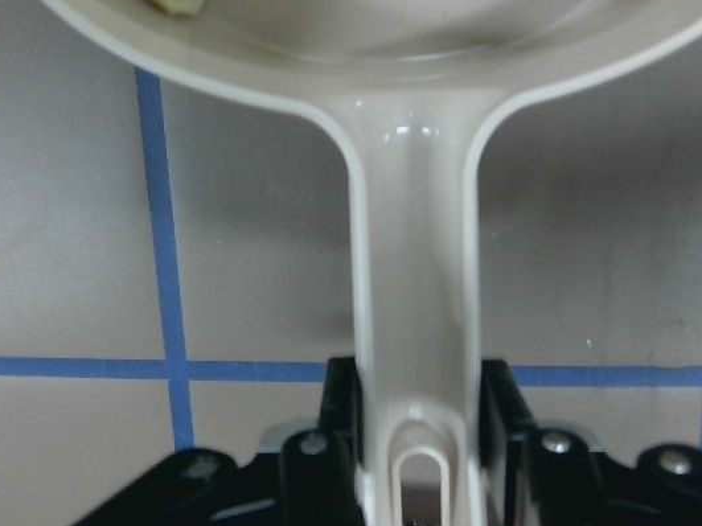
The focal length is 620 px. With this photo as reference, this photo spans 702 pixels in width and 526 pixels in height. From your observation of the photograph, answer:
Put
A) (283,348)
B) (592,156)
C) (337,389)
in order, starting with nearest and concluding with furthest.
(337,389) < (592,156) < (283,348)

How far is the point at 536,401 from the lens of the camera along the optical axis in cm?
27.2

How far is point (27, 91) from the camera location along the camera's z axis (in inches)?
10.13

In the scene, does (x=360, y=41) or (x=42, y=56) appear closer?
(x=360, y=41)

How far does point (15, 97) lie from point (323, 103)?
6.90 inches

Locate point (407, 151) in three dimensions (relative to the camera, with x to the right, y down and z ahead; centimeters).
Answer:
(1.4, -2.7, 14.9)

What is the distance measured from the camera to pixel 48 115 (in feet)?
0.850

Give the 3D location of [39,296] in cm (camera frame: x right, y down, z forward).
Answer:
(-13.9, 1.5, 28.2)

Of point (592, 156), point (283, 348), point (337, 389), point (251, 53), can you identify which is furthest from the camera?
point (283, 348)

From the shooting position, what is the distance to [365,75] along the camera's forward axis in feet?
0.593

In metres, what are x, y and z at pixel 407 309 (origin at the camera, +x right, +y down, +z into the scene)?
(0.014, 0.011, 0.152)

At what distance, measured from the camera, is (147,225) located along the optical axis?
26.8 cm

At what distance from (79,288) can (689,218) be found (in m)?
0.261

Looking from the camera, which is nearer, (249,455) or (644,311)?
(644,311)

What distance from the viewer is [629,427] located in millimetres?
271

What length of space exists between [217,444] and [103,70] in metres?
0.172

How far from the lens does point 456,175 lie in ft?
0.485

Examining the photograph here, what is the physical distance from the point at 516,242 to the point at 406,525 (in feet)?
0.432

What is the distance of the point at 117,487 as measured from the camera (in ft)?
1.001

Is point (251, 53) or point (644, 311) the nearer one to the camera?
point (251, 53)

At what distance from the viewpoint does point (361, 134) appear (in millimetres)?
149

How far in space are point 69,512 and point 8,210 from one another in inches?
5.93

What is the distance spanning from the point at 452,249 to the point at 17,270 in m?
0.216
